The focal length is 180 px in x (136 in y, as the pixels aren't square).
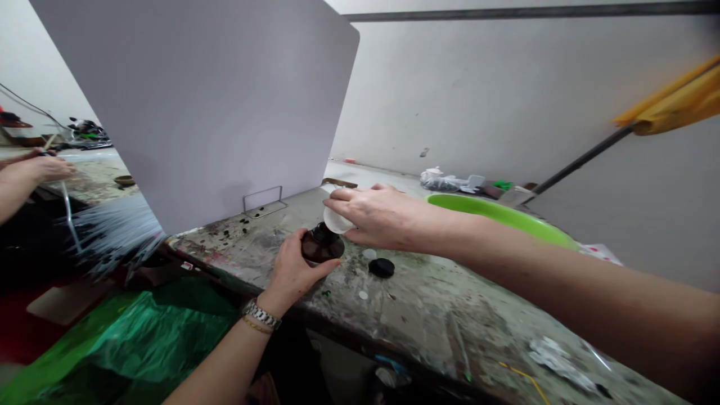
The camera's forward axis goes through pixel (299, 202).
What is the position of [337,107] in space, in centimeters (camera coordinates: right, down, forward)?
(12.0, -40.0, 55.8)

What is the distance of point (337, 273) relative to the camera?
382mm

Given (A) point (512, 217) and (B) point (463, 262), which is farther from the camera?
(A) point (512, 217)

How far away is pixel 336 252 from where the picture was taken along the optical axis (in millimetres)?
294

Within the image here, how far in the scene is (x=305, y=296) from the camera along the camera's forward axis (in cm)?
33.2

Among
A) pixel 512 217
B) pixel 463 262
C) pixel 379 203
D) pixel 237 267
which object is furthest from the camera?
pixel 512 217

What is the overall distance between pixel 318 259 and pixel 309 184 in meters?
0.45

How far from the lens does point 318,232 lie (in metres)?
0.28

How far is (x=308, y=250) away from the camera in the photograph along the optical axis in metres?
0.29

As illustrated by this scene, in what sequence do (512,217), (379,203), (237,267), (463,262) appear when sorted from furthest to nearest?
(512,217) → (237,267) → (379,203) → (463,262)

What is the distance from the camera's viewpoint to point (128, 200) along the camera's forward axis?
50.9 centimetres

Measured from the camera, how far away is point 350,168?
117.5 centimetres

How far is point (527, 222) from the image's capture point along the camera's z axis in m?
0.48

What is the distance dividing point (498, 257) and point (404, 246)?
5.7 cm

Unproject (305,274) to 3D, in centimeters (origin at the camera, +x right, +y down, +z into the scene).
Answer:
(0.9, 14.2, 26.2)

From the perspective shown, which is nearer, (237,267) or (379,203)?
(379,203)

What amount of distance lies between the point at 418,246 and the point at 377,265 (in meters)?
0.29

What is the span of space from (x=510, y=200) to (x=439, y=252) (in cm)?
115.2

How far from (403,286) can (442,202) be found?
356mm

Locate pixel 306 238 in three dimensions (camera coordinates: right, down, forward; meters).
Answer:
(0.011, 0.082, 0.299)

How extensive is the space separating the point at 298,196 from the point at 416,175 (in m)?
0.94

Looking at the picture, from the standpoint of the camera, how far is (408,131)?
41.72 inches

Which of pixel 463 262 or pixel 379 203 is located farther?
pixel 379 203
